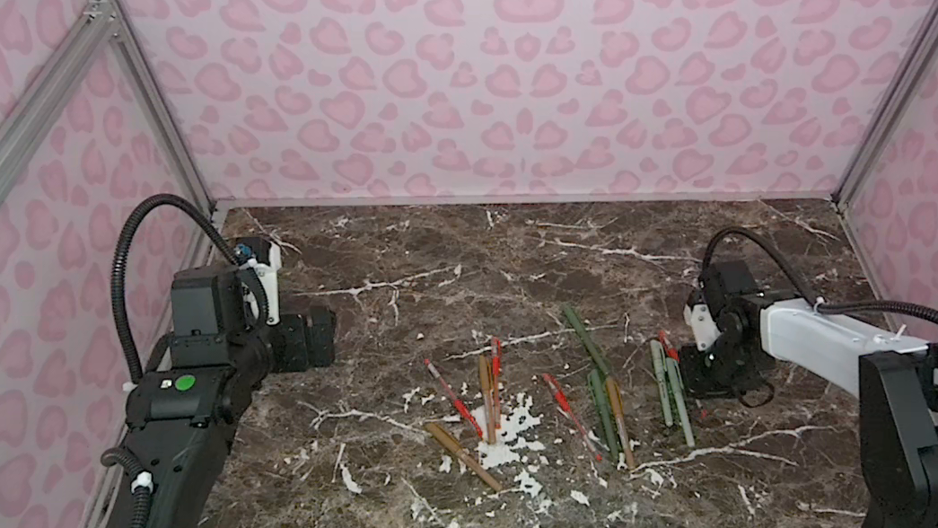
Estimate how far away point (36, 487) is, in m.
0.835
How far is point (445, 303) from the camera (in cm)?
108.8
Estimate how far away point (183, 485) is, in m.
0.488
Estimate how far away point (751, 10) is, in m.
0.994
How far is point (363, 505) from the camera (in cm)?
87.9
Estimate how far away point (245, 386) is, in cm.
59.1
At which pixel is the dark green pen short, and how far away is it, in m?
(598, 389), 0.974 m
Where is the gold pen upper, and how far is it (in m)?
(486, 366), 1.004 m
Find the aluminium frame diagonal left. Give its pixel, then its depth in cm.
(30, 110), 78.7 cm
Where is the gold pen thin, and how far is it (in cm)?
(613, 384), 98.6 cm
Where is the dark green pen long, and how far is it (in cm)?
(566, 307), 107.0 cm
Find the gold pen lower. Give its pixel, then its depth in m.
(447, 440), 0.932 m
